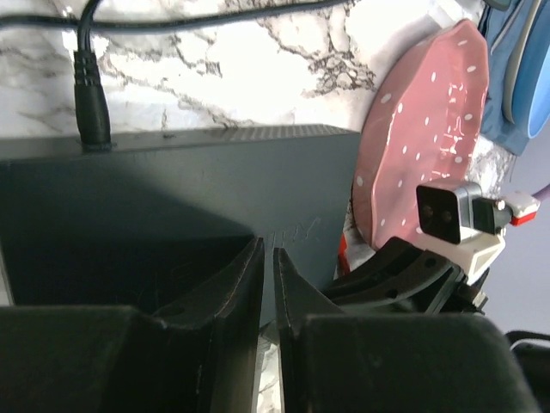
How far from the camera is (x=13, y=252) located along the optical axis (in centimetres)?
8.9

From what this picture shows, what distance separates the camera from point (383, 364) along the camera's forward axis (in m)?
0.031

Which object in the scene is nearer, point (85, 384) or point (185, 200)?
point (85, 384)

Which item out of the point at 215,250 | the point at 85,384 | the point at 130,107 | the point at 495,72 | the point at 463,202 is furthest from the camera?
the point at 495,72

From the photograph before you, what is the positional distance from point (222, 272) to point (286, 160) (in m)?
0.063

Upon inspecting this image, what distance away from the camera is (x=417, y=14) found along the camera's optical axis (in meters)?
0.227

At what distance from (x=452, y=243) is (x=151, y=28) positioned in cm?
22.9

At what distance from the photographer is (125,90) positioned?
0.378 feet

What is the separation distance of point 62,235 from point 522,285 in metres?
0.789

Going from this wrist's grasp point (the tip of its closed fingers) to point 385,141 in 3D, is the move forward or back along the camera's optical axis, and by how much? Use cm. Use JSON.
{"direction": "forward", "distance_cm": 5.8}

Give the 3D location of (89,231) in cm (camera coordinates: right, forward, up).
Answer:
(-5.6, 10.1, -0.6)

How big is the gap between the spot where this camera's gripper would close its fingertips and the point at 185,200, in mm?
45

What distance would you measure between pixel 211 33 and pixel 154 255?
0.286 ft

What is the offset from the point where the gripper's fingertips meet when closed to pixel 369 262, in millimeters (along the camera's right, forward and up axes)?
(72, 90, -18)

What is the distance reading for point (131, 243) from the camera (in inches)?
4.39

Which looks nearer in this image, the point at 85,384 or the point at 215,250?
the point at 85,384

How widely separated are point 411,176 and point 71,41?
0.260 m

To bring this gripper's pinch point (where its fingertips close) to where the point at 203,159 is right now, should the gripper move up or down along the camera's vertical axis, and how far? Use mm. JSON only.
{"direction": "up", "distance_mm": 37}

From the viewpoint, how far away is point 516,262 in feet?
2.149

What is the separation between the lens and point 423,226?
0.267m

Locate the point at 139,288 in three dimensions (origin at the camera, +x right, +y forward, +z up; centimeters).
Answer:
(-4.9, 11.9, -2.8)

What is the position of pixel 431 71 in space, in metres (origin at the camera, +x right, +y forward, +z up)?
(0.116, 0.250, 0.104)

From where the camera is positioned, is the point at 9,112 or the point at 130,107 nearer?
the point at 9,112

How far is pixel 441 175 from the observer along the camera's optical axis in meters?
0.339

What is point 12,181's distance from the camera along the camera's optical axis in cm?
8.3

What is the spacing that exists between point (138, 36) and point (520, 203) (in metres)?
0.238

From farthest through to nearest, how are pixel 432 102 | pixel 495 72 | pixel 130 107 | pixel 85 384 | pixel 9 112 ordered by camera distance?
1. pixel 495 72
2. pixel 432 102
3. pixel 130 107
4. pixel 9 112
5. pixel 85 384
